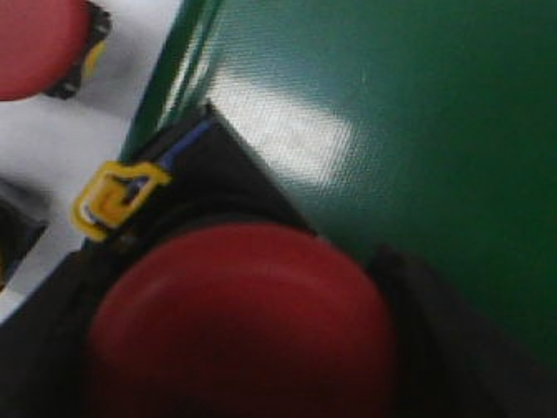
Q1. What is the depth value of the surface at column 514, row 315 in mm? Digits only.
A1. 214

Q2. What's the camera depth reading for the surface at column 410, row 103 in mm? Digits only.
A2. 201

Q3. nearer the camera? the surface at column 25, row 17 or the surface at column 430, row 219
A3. surface at column 25, row 17

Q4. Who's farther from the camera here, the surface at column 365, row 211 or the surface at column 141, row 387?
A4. surface at column 365, row 211

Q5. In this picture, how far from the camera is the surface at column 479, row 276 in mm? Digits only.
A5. 211

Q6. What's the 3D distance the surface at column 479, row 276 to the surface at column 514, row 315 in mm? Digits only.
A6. 14

